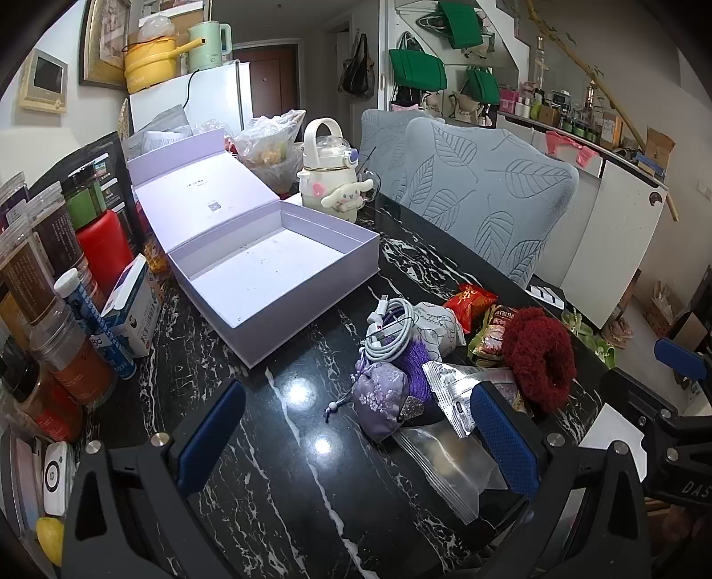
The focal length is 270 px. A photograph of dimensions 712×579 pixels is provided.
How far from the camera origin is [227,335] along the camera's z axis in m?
0.258

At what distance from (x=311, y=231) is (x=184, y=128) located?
18.60 inches

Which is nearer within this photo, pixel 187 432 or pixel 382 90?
pixel 187 432

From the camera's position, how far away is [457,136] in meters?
0.526

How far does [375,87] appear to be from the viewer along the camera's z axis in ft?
5.410

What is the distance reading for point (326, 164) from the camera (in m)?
0.376

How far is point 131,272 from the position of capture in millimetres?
259

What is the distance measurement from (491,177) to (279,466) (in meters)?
0.593

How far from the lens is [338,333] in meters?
0.300

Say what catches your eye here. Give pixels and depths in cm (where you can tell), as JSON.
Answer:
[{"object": "pale printed pouch", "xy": [438, 325], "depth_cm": 23.2}, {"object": "empty lilac box", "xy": [272, 267], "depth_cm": 38.7}, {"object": "lilac embroidered pouch", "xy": [383, 401], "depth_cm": 18.5}, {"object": "black marble table", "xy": [276, 468], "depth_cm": 18.7}, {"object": "coiled white cable", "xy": [392, 330]}, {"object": "red foil packet", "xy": [470, 301], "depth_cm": 28.9}]

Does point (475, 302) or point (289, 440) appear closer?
point (289, 440)

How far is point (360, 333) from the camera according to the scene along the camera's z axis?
0.298m

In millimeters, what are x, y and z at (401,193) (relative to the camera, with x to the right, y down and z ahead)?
(120, -276, 659)

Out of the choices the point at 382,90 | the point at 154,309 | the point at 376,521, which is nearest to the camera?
the point at 376,521

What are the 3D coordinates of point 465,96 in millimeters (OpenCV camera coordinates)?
(986, -1826, 1780)

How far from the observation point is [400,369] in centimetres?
21.5

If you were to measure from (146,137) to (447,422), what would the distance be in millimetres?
815

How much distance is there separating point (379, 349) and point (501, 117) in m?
1.841
